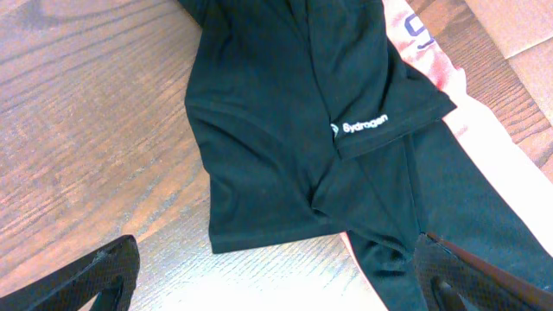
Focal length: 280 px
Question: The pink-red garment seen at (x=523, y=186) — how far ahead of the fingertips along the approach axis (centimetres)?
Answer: Still 21.8 cm.

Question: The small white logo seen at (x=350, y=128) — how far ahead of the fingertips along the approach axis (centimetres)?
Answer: Still 21.5 cm.

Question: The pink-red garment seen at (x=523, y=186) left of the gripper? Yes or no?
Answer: No

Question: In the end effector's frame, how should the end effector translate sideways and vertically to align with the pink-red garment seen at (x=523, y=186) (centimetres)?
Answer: Go 29.8 cm to the right and 10.2 cm down.

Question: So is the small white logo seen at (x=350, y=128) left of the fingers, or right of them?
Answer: Hmm, right.

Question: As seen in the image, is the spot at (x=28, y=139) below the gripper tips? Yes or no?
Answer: No.

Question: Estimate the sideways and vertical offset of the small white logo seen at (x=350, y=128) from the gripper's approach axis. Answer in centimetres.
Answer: The in-plane displacement from the gripper axis to the small white logo seen at (x=350, y=128) amounts to 8.1 cm to the right and 2.9 cm down.

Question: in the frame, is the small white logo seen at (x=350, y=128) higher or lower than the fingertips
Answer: In the frame, the small white logo seen at (x=350, y=128) appears higher than the fingertips.

